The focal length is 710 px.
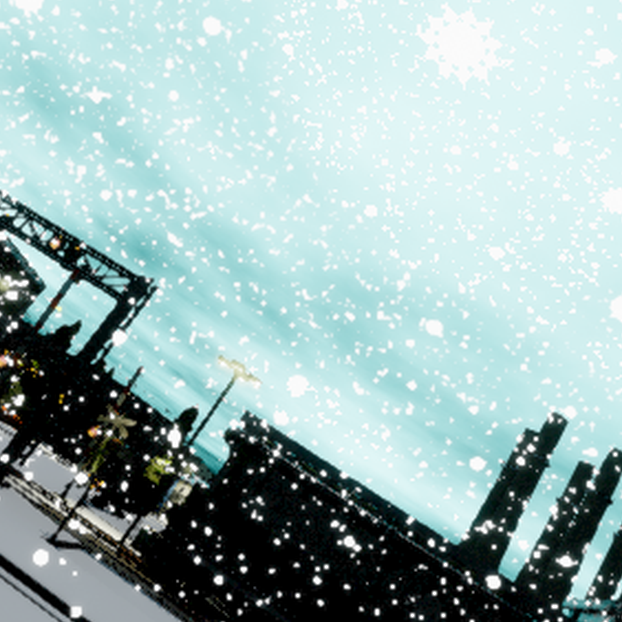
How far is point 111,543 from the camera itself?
93.9ft

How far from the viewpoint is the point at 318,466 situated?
4664 centimetres

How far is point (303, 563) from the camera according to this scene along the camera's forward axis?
93.7ft

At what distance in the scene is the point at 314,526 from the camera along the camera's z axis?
4622 cm

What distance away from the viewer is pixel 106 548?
2611 cm

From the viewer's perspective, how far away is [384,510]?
45835 mm

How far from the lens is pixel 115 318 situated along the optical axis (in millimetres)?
25701

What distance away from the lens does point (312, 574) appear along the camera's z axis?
28.4 meters

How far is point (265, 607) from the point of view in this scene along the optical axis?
27742 mm
